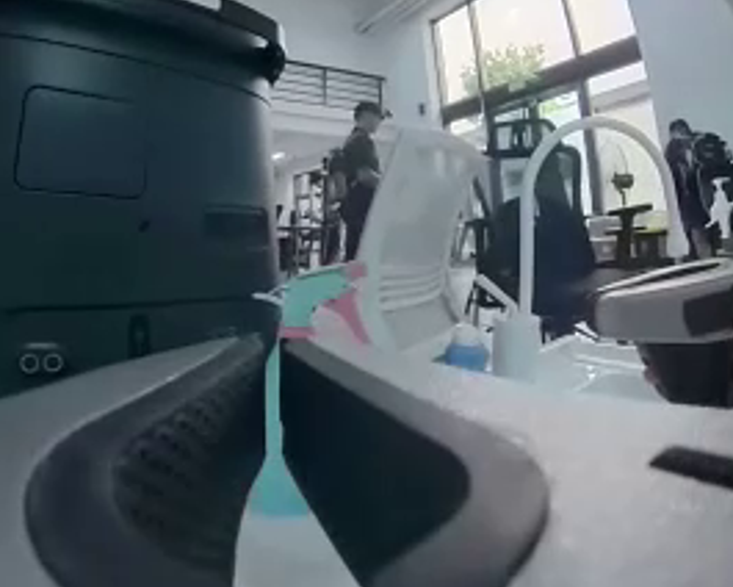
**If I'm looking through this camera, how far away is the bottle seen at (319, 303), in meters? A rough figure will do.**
0.34 m.

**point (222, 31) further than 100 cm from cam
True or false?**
False.

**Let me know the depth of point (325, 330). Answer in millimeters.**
340 mm.

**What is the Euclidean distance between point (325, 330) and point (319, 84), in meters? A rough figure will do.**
6.52 m.

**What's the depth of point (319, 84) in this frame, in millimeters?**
5955 mm.

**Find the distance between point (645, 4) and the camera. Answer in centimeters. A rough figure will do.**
352 cm.

